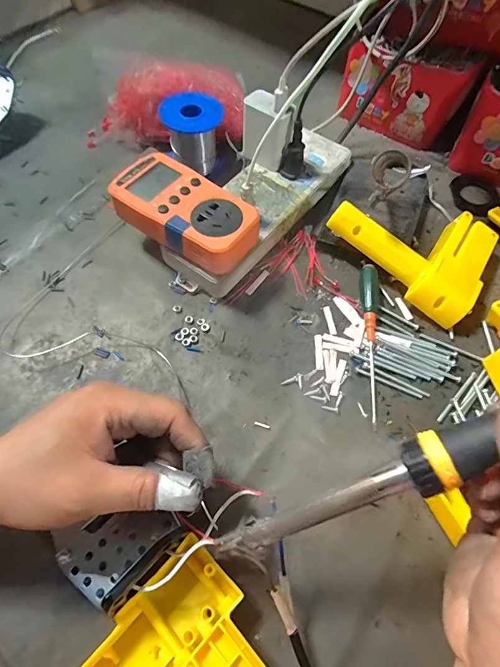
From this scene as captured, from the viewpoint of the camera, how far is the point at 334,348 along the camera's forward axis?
321 mm

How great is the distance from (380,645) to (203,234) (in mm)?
302

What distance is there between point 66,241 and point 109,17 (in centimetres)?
37.7

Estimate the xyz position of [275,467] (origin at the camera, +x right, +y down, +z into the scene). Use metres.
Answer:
(0.019, 0.100, 0.275)

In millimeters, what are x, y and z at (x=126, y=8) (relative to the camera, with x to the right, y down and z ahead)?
(-182, -479, 545)

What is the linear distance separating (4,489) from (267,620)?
177 millimetres

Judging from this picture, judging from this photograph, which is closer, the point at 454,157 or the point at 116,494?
the point at 116,494

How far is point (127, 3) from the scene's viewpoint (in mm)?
551

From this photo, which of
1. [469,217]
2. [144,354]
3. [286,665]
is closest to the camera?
[286,665]

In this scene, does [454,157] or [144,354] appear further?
[454,157]

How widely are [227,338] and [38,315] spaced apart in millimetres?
169

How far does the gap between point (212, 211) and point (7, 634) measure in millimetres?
316

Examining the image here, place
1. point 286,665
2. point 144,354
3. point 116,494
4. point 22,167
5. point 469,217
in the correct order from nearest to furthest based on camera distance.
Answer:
1. point 116,494
2. point 286,665
3. point 144,354
4. point 469,217
5. point 22,167

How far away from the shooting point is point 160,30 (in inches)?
22.61

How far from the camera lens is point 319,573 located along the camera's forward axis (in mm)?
242

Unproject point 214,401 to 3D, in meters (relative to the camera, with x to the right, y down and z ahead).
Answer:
(-0.028, 0.054, 0.298)

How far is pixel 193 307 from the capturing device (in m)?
0.339

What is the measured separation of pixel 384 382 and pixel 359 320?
62 millimetres

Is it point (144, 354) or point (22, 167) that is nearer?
point (144, 354)

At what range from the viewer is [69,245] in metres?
0.363

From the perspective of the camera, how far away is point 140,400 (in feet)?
0.609

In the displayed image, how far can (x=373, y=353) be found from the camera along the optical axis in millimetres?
318

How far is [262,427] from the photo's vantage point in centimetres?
29.0
